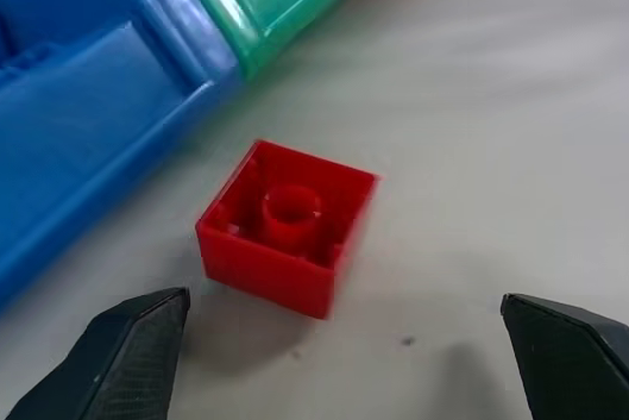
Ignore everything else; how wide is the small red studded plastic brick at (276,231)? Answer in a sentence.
In reality, the small red studded plastic brick at (276,231) is 3 cm wide.
